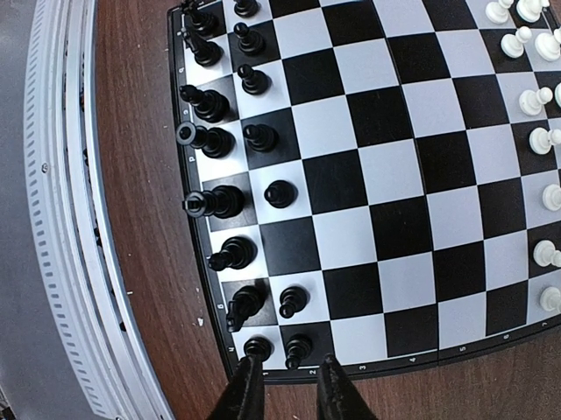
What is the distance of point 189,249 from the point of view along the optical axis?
0.201m

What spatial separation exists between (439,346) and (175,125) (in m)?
0.218

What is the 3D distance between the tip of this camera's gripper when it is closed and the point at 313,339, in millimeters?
81

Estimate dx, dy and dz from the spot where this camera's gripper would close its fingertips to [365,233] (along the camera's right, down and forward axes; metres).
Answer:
(0.042, -0.041, 0.065)

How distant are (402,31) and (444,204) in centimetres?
10.4

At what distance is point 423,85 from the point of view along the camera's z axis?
14.6 cm

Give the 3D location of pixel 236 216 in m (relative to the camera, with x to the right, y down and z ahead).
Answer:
(-0.029, 0.005, 0.173)

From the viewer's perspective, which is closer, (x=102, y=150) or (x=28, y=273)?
(x=102, y=150)

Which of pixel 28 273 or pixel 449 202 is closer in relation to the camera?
pixel 449 202

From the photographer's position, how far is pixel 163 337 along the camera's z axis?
0.696ft

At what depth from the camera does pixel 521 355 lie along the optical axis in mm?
150

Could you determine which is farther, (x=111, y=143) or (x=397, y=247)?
(x=111, y=143)

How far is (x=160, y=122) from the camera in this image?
0.661 ft

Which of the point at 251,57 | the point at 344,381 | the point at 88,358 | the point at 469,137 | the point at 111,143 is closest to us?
the point at 344,381

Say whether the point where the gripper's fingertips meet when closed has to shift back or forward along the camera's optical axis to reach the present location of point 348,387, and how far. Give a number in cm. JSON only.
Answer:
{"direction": "back", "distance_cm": 2.4}

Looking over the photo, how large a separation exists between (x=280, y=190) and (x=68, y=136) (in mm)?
221

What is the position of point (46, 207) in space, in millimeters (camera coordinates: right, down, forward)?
(-240, 0, 234)

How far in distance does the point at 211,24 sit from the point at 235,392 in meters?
0.202

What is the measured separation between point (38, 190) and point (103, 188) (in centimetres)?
10.8

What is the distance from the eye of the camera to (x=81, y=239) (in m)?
0.225

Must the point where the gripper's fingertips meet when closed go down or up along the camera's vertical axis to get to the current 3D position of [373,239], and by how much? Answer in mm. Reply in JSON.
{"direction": "up", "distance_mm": 37}

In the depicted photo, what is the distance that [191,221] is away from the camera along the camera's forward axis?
181 mm

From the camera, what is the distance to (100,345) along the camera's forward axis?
229mm

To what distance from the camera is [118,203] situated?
0.703 feet

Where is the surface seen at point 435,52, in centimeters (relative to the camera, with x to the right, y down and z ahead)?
(8.8, -9.1, 14.3)

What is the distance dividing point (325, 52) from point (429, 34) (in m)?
0.065

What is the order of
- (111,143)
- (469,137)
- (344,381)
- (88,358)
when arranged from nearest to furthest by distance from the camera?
1. (344,381)
2. (469,137)
3. (111,143)
4. (88,358)
